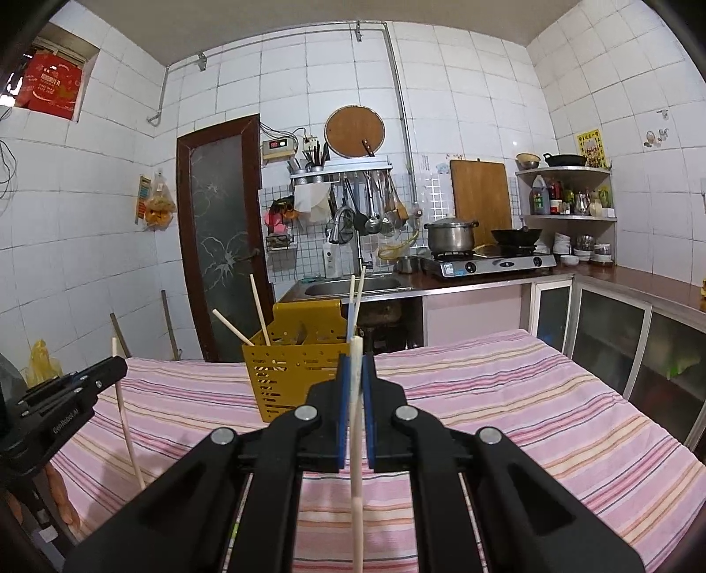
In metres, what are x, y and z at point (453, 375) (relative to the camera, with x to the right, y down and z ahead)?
(0.171, 0.146, 0.426)

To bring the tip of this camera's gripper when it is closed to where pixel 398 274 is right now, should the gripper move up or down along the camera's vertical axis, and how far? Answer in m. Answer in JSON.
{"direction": "up", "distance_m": 0.123}

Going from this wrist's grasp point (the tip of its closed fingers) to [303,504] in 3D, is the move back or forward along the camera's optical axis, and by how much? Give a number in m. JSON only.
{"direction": "forward", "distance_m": 0.083}

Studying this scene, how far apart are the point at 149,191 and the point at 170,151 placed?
0.326 metres

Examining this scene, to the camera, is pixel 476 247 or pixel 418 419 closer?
pixel 418 419

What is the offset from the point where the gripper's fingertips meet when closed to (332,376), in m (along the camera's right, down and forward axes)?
(-0.028, 0.074, 0.206)

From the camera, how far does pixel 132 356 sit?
1219 mm

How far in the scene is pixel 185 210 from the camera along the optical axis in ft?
5.085

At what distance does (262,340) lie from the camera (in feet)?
1.296

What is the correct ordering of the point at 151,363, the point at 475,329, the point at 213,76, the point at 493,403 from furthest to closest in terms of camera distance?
the point at 213,76 → the point at 475,329 → the point at 151,363 → the point at 493,403

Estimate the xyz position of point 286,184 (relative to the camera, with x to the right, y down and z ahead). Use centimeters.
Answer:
(-40.8, -63.8, 153.5)

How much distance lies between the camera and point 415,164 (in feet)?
5.024

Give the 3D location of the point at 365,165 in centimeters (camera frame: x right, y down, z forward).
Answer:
(7.0, -72.5, 147.7)

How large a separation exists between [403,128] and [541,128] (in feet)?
3.963

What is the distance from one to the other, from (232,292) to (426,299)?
1247 millimetres

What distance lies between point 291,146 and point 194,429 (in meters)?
1.580

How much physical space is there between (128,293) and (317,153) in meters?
1.461

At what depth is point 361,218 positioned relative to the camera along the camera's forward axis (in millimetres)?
1453

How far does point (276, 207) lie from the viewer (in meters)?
1.492

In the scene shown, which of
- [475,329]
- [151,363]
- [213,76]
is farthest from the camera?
[213,76]

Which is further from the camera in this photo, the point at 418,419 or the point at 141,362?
the point at 141,362

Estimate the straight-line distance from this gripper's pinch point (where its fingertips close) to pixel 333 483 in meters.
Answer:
0.208

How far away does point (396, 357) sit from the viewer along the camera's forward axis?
1.709ft

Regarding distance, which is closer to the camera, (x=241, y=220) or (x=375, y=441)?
(x=375, y=441)

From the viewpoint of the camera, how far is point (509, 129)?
58.85 inches

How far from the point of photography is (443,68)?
4.573ft

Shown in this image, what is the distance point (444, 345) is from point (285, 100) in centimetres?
173.6
